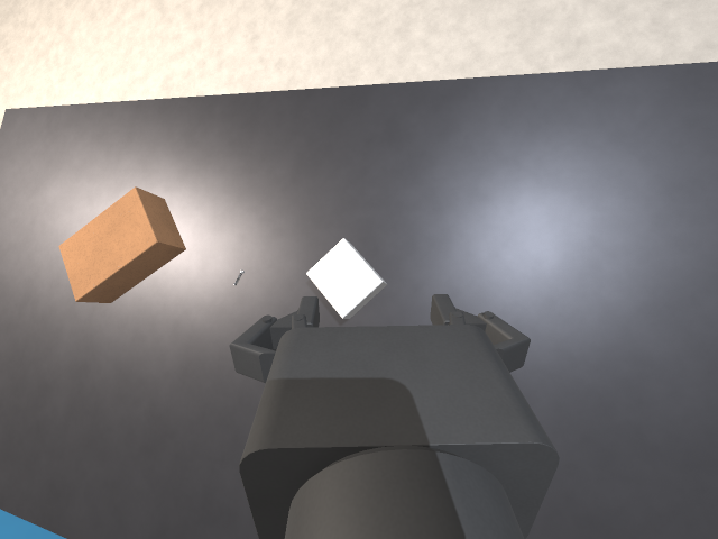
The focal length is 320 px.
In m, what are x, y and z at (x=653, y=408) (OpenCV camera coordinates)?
(0.301, 0.141, 0.324)

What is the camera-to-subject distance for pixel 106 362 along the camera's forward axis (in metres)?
0.509

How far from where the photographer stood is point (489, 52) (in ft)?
3.476

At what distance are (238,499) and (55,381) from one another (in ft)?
1.254

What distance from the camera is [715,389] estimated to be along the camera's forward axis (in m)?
0.314

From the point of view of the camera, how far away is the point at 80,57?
159.5 centimetres

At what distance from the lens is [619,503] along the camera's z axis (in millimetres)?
319

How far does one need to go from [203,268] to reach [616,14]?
54.47 inches

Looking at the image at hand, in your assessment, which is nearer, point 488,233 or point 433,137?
point 488,233

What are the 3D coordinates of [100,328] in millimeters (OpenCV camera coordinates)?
(-425, 97, 522)

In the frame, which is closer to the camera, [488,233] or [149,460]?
[488,233]

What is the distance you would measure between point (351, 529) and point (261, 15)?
5.720 feet

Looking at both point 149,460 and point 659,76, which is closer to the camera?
point 659,76

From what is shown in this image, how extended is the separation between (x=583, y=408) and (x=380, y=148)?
1.289 ft

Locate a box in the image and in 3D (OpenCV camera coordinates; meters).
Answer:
(346, 279), at (-0.016, 0.012, 0.391)

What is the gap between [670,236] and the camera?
34.1cm

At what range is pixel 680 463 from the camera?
31.2 centimetres

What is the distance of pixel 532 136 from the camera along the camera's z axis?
1.288ft
